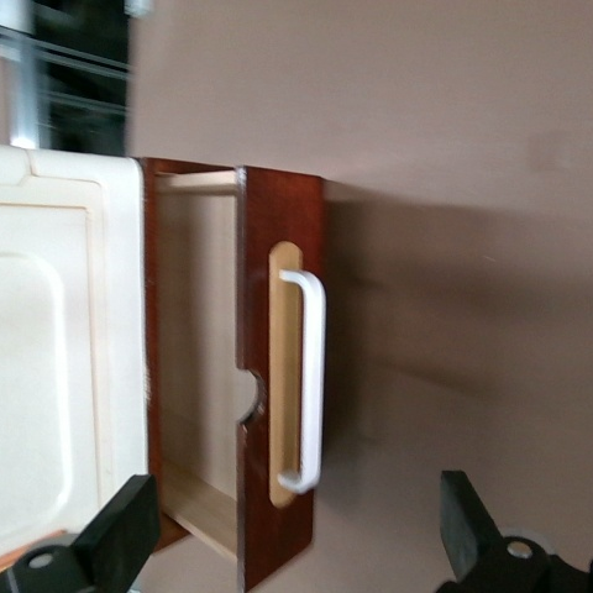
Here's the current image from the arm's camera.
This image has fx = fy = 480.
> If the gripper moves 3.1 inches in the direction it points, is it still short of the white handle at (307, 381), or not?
Yep.
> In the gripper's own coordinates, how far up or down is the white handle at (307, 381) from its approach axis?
Down: 1.4 inches.
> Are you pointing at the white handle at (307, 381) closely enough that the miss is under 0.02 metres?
Nope.
